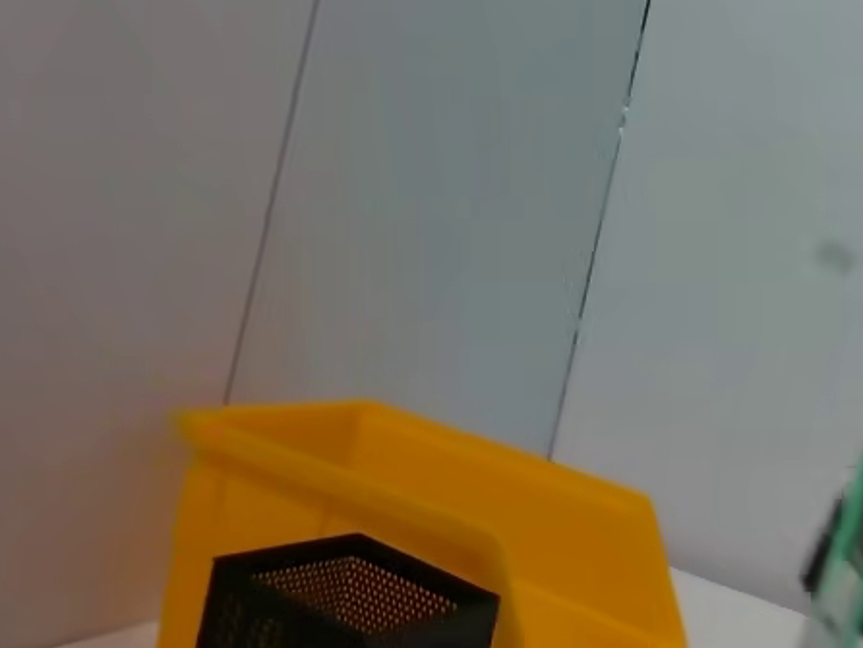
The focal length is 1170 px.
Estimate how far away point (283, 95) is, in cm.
62.5
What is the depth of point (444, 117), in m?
0.76
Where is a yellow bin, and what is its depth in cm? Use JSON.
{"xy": [565, 542], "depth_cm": 59.4}
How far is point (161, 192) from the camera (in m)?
0.56
